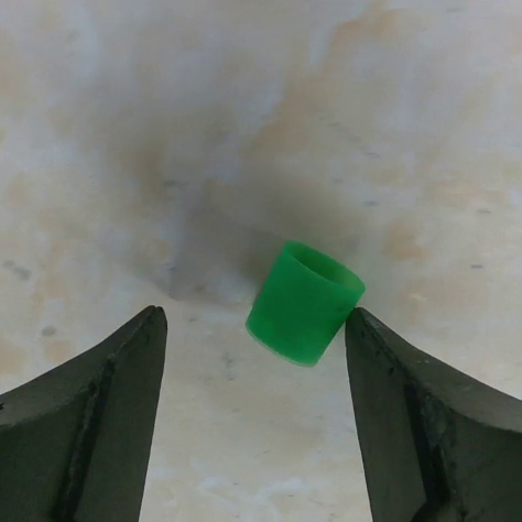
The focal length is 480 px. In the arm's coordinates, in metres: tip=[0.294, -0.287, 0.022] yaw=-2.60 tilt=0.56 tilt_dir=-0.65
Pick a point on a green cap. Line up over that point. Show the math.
Green cap: pixel (311, 293)
Where the gripper would land: (255, 319)
Gap right in the picture ≈ 0.018 m
Gap up in the picture ≈ 0.014 m
Picture right, in the arm's axes = (cos(yaw), sin(yaw)) = (cos(-2.60), sin(-2.60)) = (-0.857, -0.516)
Picture up, in the arm's axes = (-sin(yaw), cos(yaw)) = (0.516, -0.857)
Move = gap right · picture right + gap up · picture up = 0.018 · (-0.857, -0.516) + 0.014 · (0.516, -0.857) = (-0.008, -0.021) m
Target = tip + move = (0.294, -0.287) + (-0.008, -0.021) = (0.286, -0.308) m
Length of the move = √((-0.008)² + (-0.021)²) = 0.022 m
Lined up before the move (within 0.02 m)? 0.022 ≥ 0.02, so no
